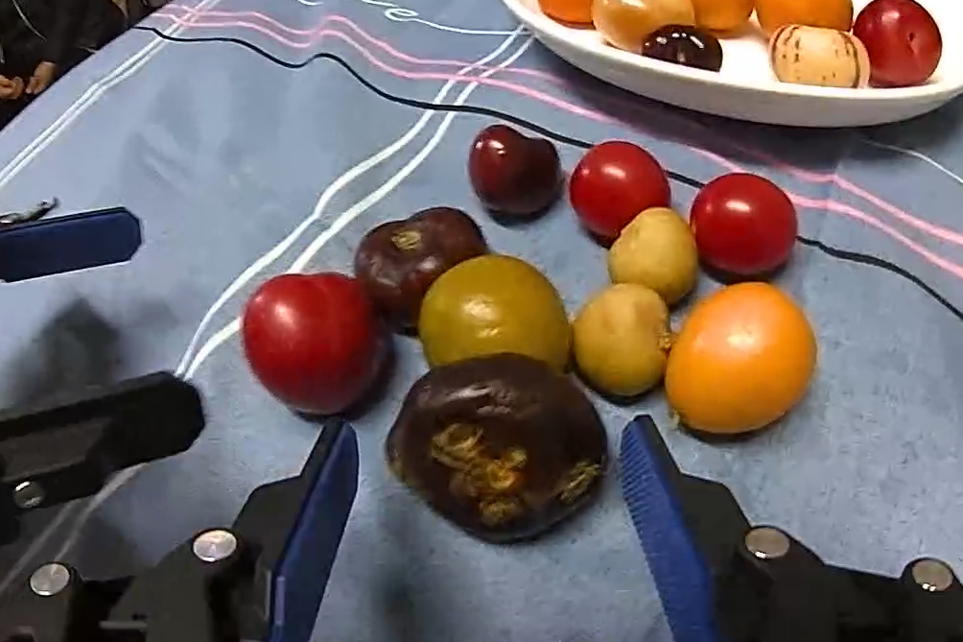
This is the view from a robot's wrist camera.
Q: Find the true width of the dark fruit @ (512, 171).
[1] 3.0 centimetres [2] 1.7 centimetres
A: 1
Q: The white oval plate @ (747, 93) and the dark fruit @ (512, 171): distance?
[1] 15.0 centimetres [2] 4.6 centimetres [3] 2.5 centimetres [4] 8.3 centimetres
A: 4
